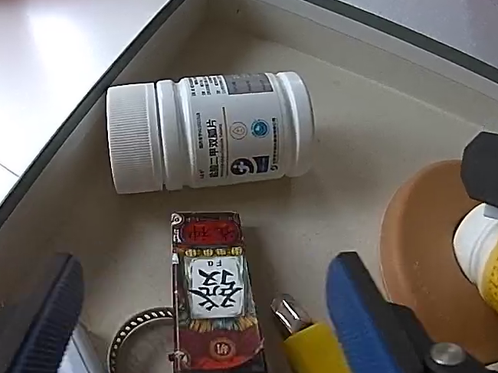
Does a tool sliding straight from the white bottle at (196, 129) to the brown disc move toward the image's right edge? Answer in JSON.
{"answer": "yes"}
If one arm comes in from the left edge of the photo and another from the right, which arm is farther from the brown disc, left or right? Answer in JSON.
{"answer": "left"}
